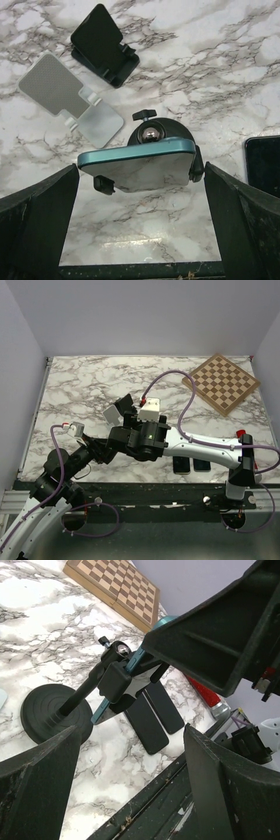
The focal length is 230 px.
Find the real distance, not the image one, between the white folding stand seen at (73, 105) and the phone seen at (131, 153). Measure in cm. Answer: 21.7 centimeters.
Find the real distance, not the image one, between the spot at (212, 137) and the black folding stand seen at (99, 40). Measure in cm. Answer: 22.9 centimeters.
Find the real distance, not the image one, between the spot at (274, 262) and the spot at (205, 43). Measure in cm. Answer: 39.4 centimeters.
